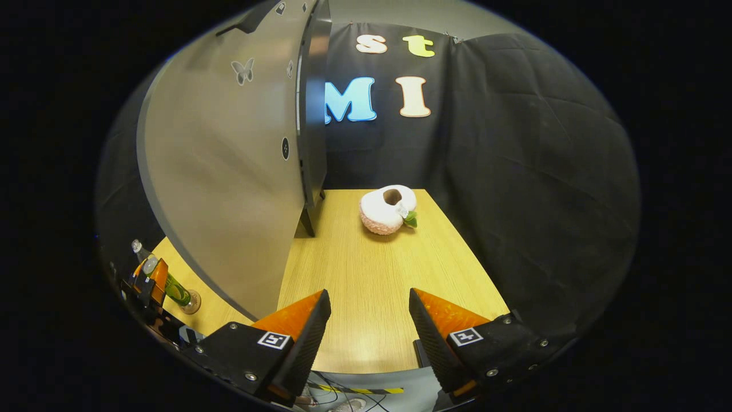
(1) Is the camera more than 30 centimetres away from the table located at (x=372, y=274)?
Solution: Yes
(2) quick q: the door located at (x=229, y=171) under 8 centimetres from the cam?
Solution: No
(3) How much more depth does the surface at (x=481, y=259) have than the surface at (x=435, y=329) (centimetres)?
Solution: 67.0
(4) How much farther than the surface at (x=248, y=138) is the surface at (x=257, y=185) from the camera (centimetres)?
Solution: 3.6
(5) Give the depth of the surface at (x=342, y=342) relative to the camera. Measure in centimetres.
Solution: 24.2
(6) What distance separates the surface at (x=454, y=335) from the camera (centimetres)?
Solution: 6.3
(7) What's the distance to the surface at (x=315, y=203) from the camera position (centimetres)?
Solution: 45.5
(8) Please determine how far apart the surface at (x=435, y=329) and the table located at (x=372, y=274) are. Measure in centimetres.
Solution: 33.0
